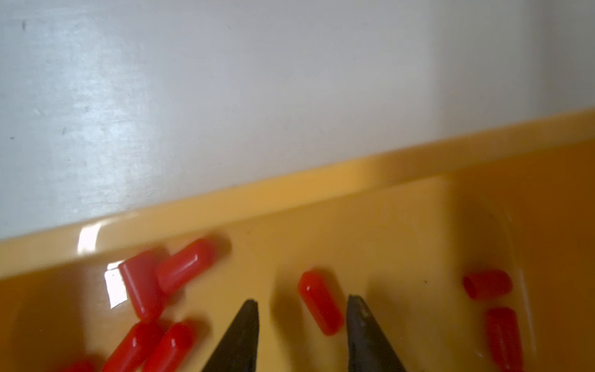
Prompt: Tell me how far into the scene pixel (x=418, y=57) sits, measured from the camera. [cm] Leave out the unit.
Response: 11.2

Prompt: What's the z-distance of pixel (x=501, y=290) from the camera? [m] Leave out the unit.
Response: 0.115

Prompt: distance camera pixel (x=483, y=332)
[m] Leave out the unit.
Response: 0.122

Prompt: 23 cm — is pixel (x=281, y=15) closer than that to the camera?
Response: yes

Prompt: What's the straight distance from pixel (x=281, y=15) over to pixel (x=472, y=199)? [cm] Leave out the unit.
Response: 11.3

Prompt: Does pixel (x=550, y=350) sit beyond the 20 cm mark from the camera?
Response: no

